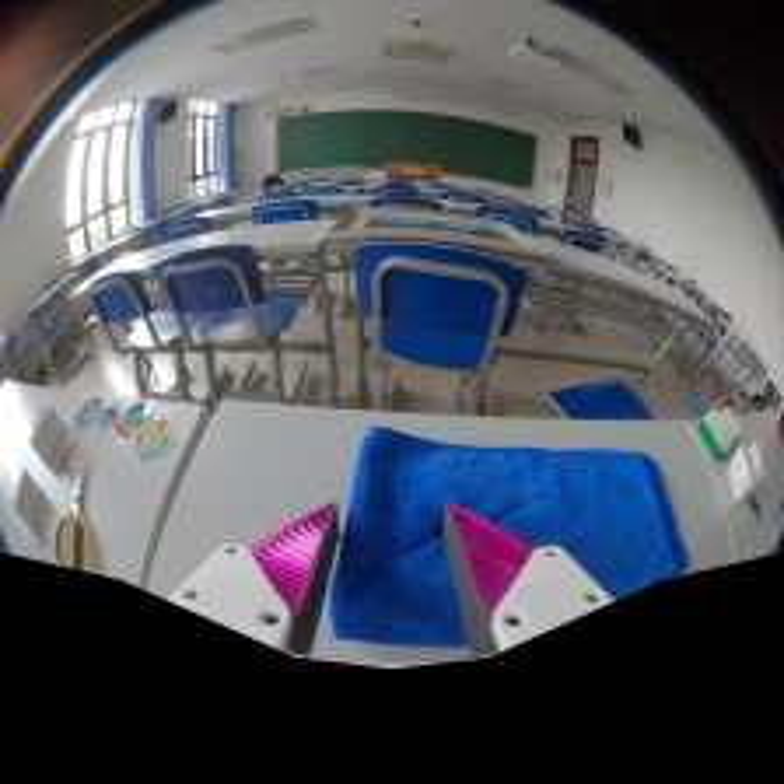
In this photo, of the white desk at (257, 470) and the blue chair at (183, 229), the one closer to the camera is the white desk.
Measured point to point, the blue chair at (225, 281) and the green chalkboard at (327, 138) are 613.6 cm apart.
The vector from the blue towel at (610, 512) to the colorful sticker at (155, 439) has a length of 41.3 cm.
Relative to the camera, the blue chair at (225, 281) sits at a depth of 71.4 cm.
